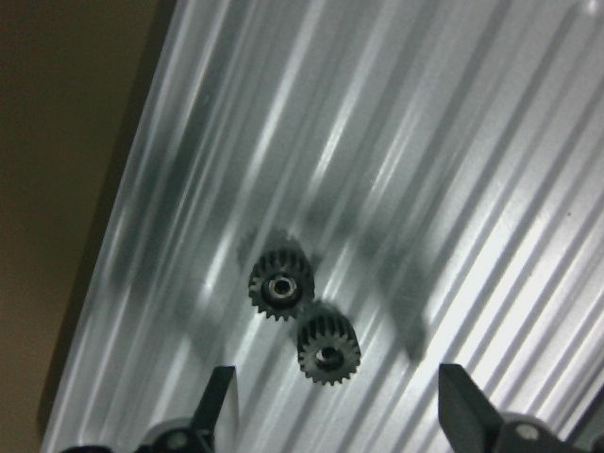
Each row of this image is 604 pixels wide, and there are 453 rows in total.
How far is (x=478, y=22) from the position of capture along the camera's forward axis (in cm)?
13.1

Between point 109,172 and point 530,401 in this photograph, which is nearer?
point 109,172

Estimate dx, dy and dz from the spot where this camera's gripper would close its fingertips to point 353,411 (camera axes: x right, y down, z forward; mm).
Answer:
(7, 13, 6)

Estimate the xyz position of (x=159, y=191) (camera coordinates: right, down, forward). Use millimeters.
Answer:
(-47, -12, 143)

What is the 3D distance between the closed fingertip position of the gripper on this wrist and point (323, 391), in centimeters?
0.7

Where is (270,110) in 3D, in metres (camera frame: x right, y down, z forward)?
(-0.010, -0.036, 0.137)

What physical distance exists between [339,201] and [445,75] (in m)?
0.051

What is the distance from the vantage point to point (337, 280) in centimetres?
15.2

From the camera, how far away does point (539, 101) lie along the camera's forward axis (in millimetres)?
137

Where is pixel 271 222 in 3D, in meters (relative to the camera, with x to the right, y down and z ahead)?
(-0.011, -0.001, 0.146)

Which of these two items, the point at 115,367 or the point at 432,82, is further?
the point at 115,367

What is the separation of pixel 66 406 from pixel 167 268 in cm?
6.5

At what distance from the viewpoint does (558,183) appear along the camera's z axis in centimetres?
14.4

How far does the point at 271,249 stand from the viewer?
14.9cm

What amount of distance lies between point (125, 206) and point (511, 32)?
0.434 ft

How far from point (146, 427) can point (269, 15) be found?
0.497 ft

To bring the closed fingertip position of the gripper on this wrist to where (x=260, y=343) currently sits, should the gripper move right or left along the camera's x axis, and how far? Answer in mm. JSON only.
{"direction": "left", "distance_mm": 27}

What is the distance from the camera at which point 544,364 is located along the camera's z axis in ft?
0.532

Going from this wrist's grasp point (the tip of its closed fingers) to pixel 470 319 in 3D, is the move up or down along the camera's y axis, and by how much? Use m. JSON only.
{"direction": "up", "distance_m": 0.024}

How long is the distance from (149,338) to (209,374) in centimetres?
2.5

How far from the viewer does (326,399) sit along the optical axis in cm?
16.4

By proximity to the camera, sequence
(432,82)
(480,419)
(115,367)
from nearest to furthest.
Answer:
(480,419) < (432,82) < (115,367)

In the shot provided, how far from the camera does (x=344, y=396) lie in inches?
6.47

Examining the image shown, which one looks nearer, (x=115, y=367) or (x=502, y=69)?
(x=502, y=69)

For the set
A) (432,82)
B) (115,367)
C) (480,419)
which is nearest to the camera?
(480,419)

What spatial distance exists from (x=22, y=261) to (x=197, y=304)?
61 mm

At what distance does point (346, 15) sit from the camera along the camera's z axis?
13.0 cm
